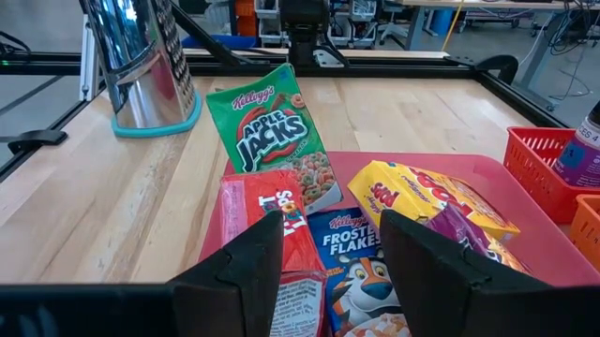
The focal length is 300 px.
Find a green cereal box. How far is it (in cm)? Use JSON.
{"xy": [259, 111], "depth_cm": 23.9}
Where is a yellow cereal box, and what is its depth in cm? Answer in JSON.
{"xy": [415, 191], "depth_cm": 22.0}
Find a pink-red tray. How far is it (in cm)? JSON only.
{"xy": [542, 247], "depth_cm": 22.1}
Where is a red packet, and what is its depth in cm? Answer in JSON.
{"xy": [257, 193], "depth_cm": 15.4}
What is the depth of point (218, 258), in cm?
6.8
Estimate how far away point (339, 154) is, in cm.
28.5
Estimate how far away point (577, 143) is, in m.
0.320
